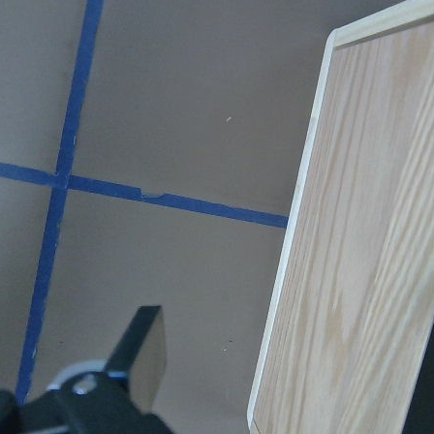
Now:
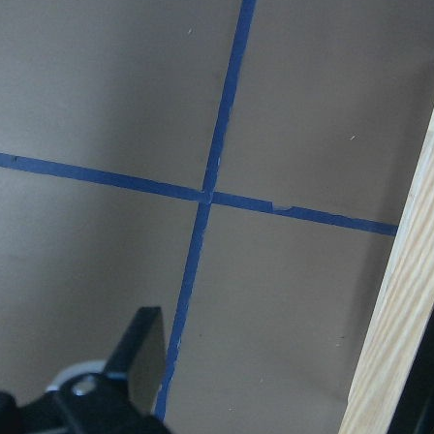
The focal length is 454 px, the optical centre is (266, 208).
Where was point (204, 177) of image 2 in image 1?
[58, 159]
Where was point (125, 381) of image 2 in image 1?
on the gripper
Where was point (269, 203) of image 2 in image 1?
[137, 190]
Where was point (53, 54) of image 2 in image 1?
out of view
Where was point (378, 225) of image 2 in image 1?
[263, 215]
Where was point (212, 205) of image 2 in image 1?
[69, 191]
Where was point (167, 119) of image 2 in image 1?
[9, 91]
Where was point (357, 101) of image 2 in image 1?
[232, 79]
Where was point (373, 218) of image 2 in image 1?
[257, 208]
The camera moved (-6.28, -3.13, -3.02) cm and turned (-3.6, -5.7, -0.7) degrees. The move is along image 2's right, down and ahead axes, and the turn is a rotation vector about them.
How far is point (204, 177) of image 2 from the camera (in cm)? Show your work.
Same point in image 1: (58, 159)
Lens distortion: small
Corrected for the turn = (58, 159) rotated by (3.6, 5.7, 0.7) degrees = (110, 130)
Shift in x = 110 - 204 = -94 px
Pixels from centre = 110 - 266 = -156 px
Depth = (focal length * move right - pixels from centre * move ahead) / shift = (454 * (-6.28) - (-156) * (-3.02)) / (-94) = (-2851.12 - 471.12) / (-94) = -3322.24 / (-94) = 35.3 cm
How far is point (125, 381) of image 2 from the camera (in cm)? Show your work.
Same point in image 1: it moves with the camera, so can't triangulate
Depth by eye: about 10.8 cm
